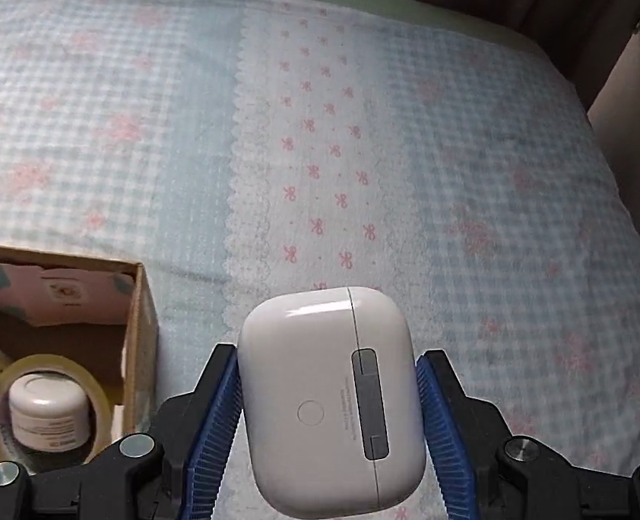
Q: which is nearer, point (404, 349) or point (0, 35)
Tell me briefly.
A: Of point (404, 349) and point (0, 35), the lower depth value goes to point (404, 349).
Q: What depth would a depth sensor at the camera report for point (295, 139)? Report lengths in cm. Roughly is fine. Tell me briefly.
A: The estimated depth of point (295, 139) from the camera is 46 centimeters.
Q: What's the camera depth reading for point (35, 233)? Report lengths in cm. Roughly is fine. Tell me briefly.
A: In this image, the depth of point (35, 233) is roughly 35 centimeters.
